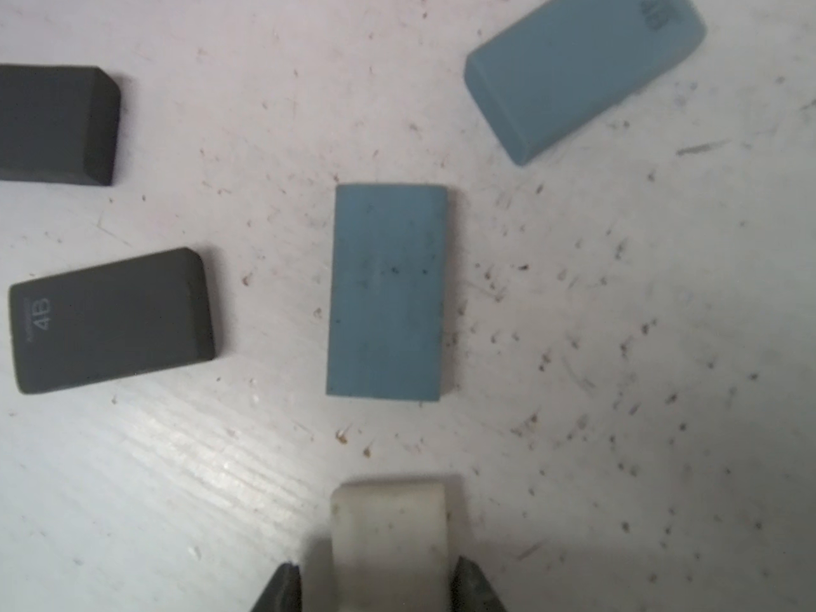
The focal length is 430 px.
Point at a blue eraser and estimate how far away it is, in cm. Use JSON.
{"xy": [620, 26], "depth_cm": 9.1}
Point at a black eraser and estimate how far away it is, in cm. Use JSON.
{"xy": [15, 121], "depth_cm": 10.2}
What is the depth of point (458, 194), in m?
0.102
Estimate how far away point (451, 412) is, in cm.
10.0
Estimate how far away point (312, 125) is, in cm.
10.6
